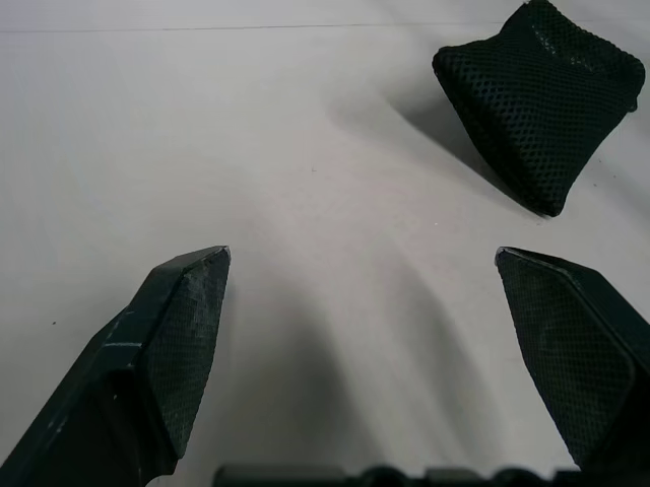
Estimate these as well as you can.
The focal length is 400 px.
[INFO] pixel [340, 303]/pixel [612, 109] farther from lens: Pixel [612, 109].
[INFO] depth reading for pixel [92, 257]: 11.9 cm.
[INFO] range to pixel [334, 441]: 10.3 cm.
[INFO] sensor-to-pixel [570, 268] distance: 7.6 cm.
